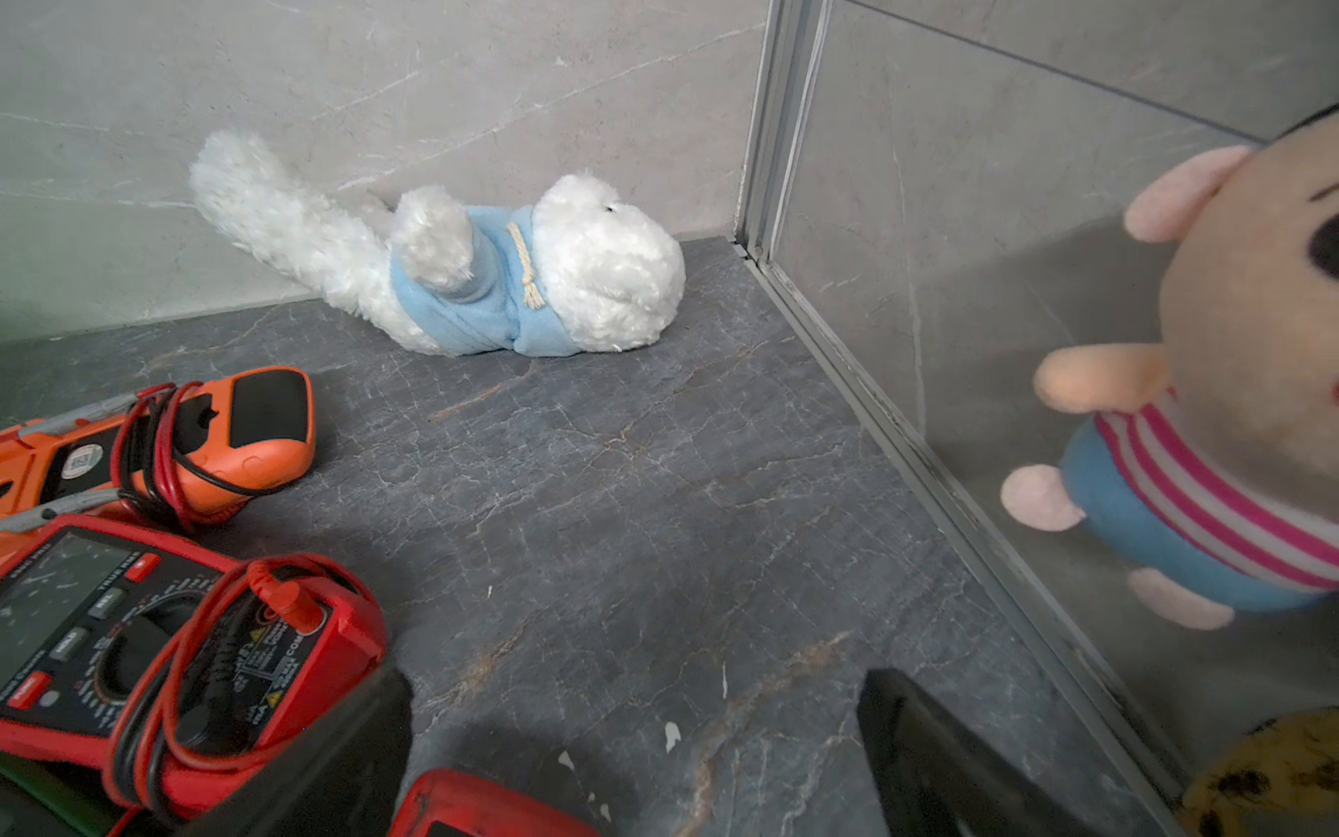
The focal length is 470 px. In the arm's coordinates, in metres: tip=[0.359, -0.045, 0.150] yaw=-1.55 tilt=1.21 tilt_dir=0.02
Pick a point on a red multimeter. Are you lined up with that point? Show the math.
Red multimeter: pixel (88, 616)
Where the gripper would land if it went straight down: (642, 790)
Offset right in the image ≈ -0.228 m
Offset up in the image ≈ 0.045 m
Image right, in the arm's axes = (cos(yaw), sin(yaw)) = (cos(-1.55), sin(-1.55)) = (0.021, -1.000)
Image up, in the arm's axes = (-sin(yaw), cos(yaw)) = (1.000, 0.021)
Move = offset right × image right + offset up × image up = -0.228 × (0.021, -1.000) + 0.045 × (1.000, 0.021) = (0.040, 0.229) m
New position = tip + move = (0.359, -0.045) + (0.040, 0.229) = (0.399, 0.184) m
Length of the move = √(0.040² + 0.229²) = 0.232 m
Lined up (within 0.02 m)? 0.232 ≥ 0.02, so no
